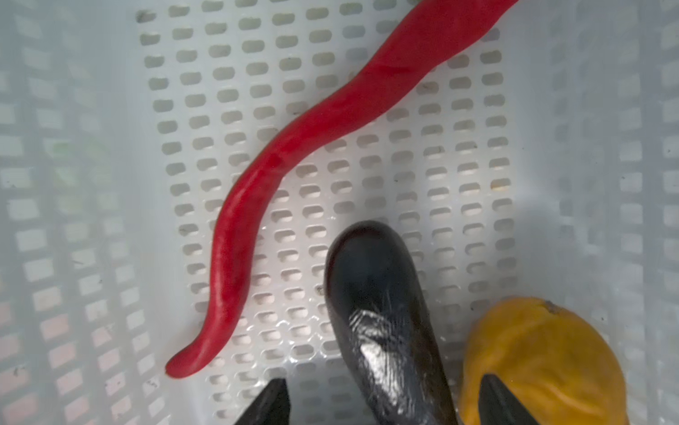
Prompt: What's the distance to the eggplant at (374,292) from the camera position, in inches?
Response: It's roughly 4.4 inches from the lens.

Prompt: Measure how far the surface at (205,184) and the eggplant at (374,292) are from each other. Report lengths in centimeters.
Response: Best guess: 10.7 centimeters.

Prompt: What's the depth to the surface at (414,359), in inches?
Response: The depth is 4.4 inches.

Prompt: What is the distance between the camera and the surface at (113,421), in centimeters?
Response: Roughly 14.5 centimeters from the viewpoint.

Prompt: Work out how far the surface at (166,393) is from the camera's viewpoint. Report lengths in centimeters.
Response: 17.0 centimeters or so.

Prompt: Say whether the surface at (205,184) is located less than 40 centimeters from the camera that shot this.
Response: Yes

